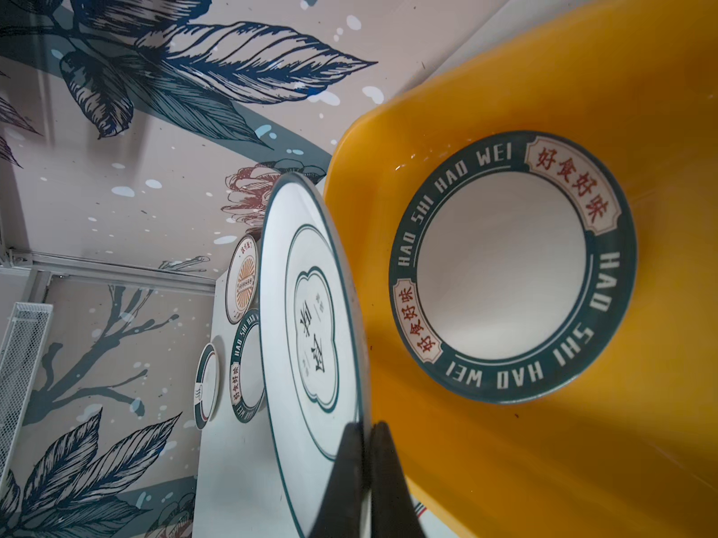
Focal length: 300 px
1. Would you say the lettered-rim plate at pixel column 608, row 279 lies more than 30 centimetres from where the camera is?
No
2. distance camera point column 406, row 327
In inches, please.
10.3 inches
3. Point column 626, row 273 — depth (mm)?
151 millimetres
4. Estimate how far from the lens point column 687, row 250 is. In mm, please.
150 millimetres
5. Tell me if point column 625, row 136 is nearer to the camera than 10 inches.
Yes
